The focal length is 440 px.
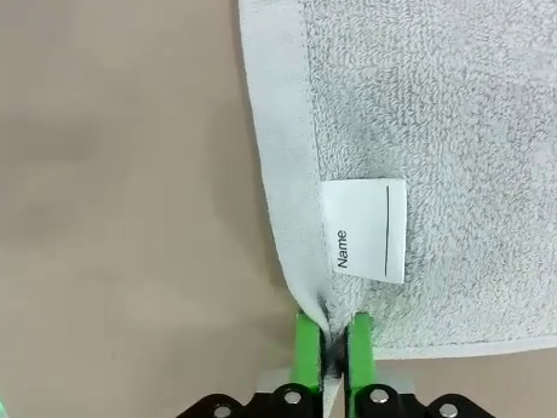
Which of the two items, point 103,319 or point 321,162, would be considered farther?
point 103,319

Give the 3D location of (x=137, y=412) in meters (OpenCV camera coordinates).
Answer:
(-0.066, 0.090, 0.177)

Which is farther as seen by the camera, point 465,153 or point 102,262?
point 102,262

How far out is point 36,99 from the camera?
12.9 centimetres

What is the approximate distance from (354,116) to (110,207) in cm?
8.5

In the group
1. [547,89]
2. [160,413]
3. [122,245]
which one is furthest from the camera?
[160,413]

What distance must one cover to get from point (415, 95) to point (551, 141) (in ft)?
0.168

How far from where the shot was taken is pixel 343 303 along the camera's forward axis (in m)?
0.148

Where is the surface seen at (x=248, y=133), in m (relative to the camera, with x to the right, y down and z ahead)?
(-0.009, -0.023, 0.131)

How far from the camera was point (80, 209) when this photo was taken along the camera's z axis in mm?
143

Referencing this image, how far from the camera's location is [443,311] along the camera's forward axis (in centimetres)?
15.1

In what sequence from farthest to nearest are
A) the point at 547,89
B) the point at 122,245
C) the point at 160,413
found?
the point at 160,413
the point at 122,245
the point at 547,89

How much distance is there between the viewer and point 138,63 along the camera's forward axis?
12.5 cm

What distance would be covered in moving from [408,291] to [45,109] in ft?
0.459

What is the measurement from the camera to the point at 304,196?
5.41 inches

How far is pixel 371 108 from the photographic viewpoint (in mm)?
127

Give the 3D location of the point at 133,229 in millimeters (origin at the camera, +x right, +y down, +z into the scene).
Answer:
(-49, 7, 144)

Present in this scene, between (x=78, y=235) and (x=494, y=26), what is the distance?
0.155 m

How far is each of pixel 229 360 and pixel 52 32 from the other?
13.4cm

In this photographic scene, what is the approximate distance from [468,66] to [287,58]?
5.4 centimetres

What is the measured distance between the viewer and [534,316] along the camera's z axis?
0.150 meters

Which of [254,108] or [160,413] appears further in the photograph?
[160,413]

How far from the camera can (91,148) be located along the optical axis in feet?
0.442
